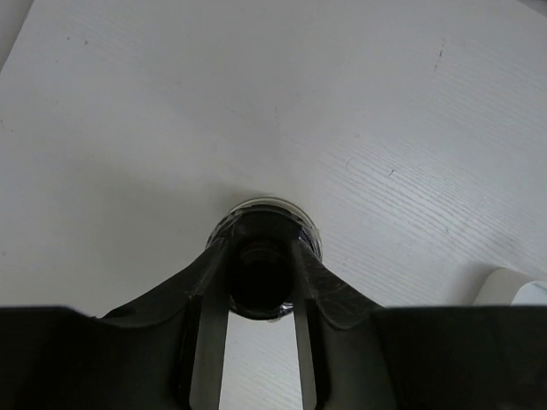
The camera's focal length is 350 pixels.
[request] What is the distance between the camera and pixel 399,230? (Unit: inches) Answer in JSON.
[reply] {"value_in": 10.7}
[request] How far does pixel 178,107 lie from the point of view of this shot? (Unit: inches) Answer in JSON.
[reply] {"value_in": 10.6}
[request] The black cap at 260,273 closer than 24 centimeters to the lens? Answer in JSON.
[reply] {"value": true}
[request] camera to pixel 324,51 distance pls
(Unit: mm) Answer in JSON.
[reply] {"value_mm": 266}
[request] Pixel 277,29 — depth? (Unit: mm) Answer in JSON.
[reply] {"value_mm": 266}
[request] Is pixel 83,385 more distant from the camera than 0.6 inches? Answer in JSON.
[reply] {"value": true}
